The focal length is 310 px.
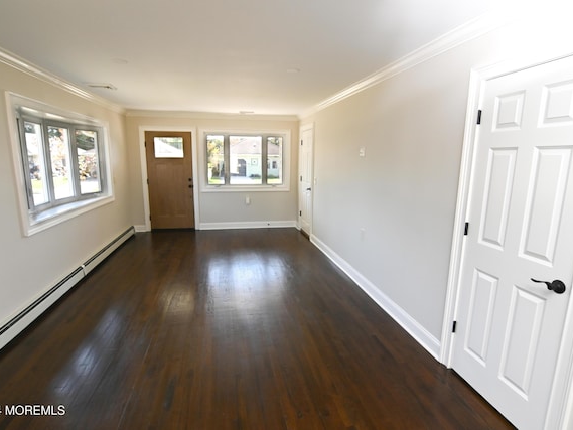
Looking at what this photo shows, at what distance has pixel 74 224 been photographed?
3.81m

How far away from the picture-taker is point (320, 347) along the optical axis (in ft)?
8.28

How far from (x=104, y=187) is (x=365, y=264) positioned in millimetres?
4312

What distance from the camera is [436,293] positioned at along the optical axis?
2.42 meters

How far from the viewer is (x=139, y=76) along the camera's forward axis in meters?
3.32

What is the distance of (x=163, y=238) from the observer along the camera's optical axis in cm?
586

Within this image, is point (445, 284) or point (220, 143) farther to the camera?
point (220, 143)

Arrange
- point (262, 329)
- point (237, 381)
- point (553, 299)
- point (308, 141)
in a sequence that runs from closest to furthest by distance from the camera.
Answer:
point (553, 299)
point (237, 381)
point (262, 329)
point (308, 141)

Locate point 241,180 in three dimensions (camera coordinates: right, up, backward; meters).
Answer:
(-0.97, 0.73, -6.63)

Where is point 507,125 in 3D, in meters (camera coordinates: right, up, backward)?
(1.28, 0.52, -1.79)

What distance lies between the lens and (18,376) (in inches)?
85.6

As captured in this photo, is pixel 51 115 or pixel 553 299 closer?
pixel 553 299

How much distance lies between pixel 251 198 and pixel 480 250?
5.08 metres

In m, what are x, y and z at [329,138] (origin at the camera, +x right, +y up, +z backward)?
(0.65, 1.15, -4.63)

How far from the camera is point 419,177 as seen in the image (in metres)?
2.58

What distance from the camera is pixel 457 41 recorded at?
2.09 meters

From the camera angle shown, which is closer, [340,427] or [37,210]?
[340,427]

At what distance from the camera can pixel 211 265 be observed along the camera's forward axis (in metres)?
4.42

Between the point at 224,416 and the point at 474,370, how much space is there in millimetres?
1663

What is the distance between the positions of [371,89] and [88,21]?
256cm

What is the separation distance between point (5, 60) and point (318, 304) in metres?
3.60

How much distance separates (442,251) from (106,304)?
3267 millimetres

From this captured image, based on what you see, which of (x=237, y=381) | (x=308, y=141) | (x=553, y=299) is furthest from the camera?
(x=308, y=141)
